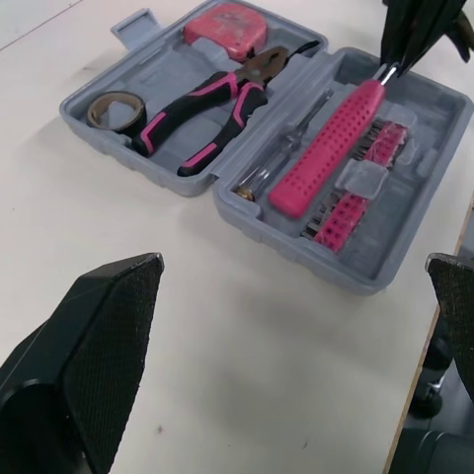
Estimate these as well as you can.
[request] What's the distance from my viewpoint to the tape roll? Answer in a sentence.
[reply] Seen from the camera, the tape roll lies at a depth of 11.2 in.
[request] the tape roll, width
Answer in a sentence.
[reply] Measured across, the tape roll comes to 1.6 in.
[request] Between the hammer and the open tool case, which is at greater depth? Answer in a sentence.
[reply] Between the hammer and the open tool case, the object deeper in the scene is the open tool case.
